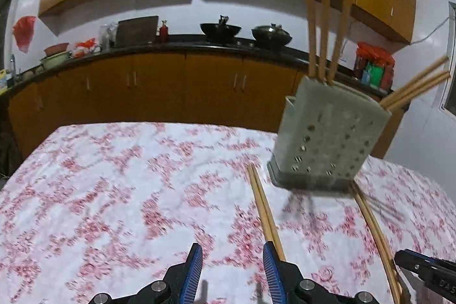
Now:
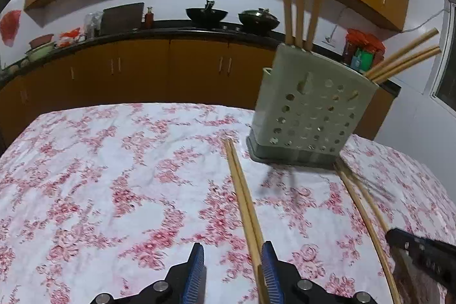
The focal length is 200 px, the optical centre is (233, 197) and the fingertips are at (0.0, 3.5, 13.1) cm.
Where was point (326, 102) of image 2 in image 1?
[343, 131]
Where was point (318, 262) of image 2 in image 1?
[334, 282]
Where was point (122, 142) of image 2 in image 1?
[148, 164]
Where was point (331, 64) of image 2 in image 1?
[350, 96]
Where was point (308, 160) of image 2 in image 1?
[325, 185]
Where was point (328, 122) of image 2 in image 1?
[345, 150]
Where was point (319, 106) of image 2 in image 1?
[337, 135]
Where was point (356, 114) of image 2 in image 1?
[371, 142]
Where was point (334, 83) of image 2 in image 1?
[351, 113]
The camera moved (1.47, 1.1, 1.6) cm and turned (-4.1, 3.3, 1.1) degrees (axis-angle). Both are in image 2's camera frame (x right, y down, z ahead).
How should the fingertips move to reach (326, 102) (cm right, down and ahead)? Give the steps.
Match in image 1: (343, 131)
Lens distortion: too large to triangulate
Estimated depth ≈ 18.6 cm
Right of the camera ≈ 10.3 cm
Down from the camera ≈ -10.5 cm
Offset = (right, down, depth) − fingertips = (10.3, -10.5, 18.6) − (0.0, 3.5, 13.1) = (10.3, -14.0, 5.5) cm
Would closing now pinch that exact spot? no
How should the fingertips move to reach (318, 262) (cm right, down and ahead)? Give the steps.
Match in image 1: (334, 282)
Lens distortion: too large to triangulate
Estimated depth ≈ 16.0 cm
Right of the camera ≈ 7.6 cm
Down from the camera ≈ 5.8 cm
Offset = (right, down, depth) − fingertips = (7.6, 5.8, 16.0) − (0.0, 3.5, 13.1) = (7.6, 2.3, 2.9) cm
Would closing now pinch that exact spot? no
